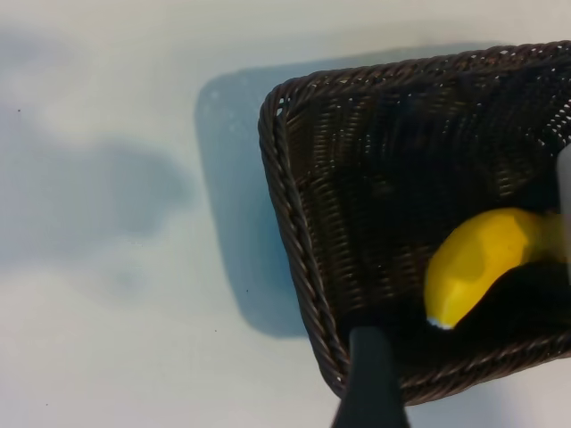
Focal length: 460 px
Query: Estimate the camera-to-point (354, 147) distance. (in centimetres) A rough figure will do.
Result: approximately 35 cm
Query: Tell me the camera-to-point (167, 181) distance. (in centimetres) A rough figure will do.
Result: approximately 34 cm
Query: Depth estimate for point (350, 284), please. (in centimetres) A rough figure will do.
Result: approximately 33 cm
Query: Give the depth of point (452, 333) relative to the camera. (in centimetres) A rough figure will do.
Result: approximately 32 cm
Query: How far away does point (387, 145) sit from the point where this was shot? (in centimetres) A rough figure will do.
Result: approximately 36 cm
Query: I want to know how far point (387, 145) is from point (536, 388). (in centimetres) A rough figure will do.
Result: approximately 22 cm
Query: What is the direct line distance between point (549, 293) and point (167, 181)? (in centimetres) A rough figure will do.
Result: approximately 30 cm
